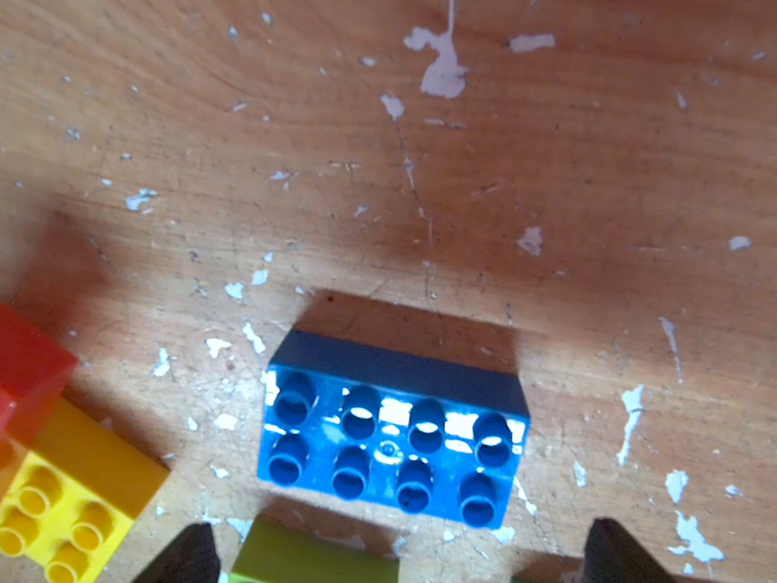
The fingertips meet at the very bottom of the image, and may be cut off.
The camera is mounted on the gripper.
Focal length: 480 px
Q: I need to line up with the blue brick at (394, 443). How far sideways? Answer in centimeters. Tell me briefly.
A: Close to 0.3 cm to the left.
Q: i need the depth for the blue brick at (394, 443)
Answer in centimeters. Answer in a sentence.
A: It's roughly 11.7 cm from the lens.
